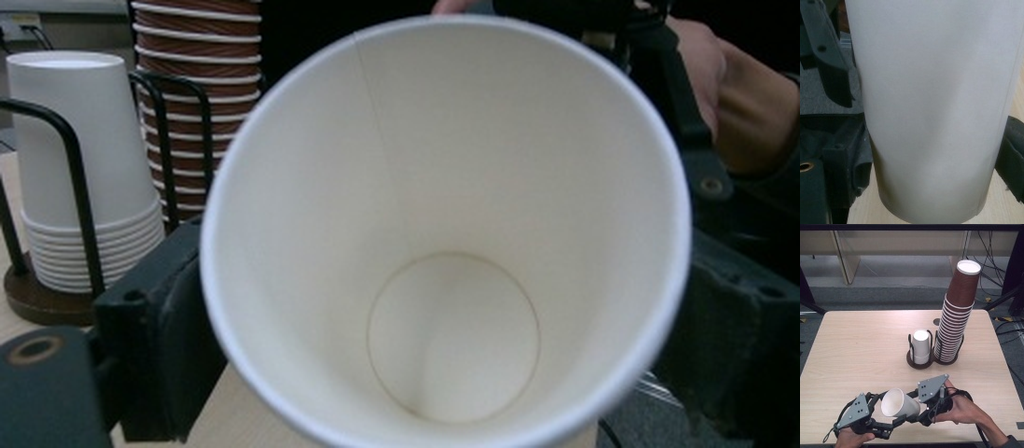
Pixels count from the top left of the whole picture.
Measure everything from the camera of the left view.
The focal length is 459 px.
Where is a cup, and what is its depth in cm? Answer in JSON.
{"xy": [441, 236], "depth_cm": 11.9}
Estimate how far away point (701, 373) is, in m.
0.075
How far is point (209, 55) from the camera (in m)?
0.316
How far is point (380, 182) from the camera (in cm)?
10.1
